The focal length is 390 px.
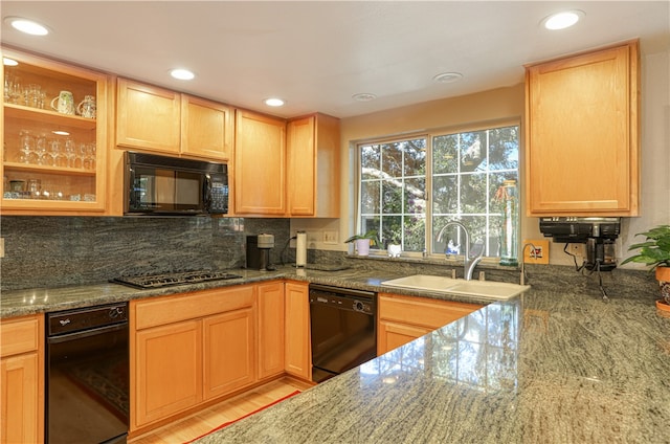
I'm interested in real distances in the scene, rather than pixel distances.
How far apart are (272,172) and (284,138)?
0.35 meters

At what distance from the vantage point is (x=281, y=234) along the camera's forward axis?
12.7 feet

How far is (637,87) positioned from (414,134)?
1575mm

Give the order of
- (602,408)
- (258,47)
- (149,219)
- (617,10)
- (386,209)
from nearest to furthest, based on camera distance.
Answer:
(602,408) → (617,10) → (258,47) → (149,219) → (386,209)

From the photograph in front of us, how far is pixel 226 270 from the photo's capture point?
132 inches

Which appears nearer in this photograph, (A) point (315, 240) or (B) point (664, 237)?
(B) point (664, 237)

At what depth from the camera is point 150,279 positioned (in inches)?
105

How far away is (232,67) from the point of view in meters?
2.37

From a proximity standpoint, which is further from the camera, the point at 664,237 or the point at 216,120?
the point at 216,120

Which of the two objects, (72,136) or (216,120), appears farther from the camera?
(216,120)

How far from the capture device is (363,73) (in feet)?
8.11

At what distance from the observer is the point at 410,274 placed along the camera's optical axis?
10.2 ft

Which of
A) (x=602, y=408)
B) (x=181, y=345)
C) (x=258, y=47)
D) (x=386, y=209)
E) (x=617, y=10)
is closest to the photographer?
(x=602, y=408)

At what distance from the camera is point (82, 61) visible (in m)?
2.29

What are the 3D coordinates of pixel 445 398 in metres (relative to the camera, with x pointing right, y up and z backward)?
(0.26, -0.41, -0.91)

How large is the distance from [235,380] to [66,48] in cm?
229

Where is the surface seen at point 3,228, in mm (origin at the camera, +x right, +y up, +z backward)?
(-1941, -40, -2303)

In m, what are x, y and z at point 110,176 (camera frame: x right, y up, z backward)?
(-1.40, 0.28, -2.46)

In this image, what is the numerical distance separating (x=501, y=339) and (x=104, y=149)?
243cm

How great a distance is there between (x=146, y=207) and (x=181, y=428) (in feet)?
4.63

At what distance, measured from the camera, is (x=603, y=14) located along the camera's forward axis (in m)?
1.74

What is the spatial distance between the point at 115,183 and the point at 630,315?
2.89m

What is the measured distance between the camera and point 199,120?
2.92 metres
